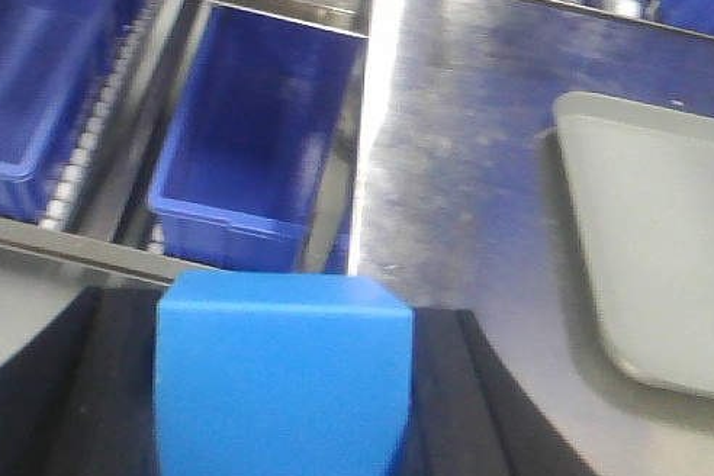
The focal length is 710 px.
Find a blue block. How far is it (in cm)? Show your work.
Pixel: (283, 370)
Edges: (157, 414), (405, 421)
Span in pixels = sqrt((405 - 157)^2 + (421 - 414)^2) = 248 px
True span: about 3.3 cm
Distance = focal length * true span / span in pixels = 710 * 3.3 / 248 = 9.4 cm
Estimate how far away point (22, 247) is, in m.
1.120
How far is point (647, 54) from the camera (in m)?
0.618
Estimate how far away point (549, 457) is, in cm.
8.3
